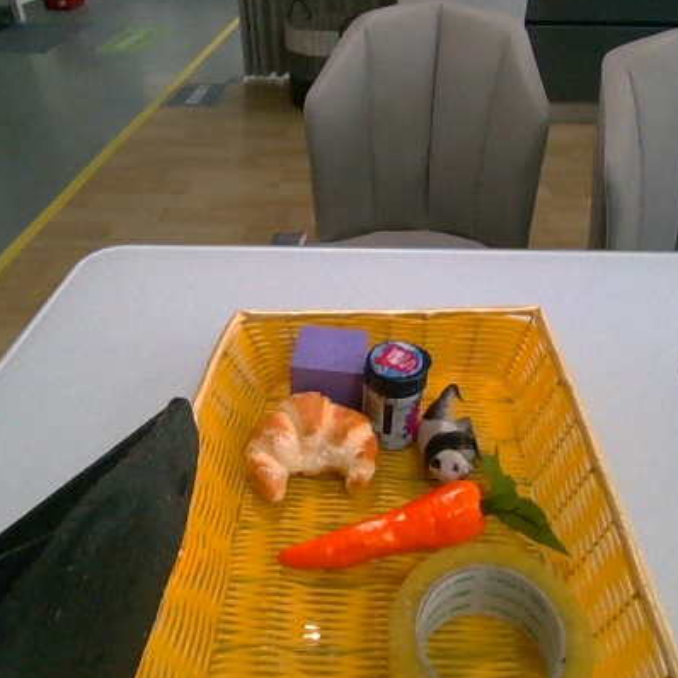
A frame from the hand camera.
Q1. Suppose a coordinate system puts the tape at a lower x than the purple block seen at (327,356). Toward which image side, left or right, does x increase?
A1. Left.

Q2. Hand placement for shoving the tape away from the gripper: left or right side of it, from the camera's view?
A2. Left.

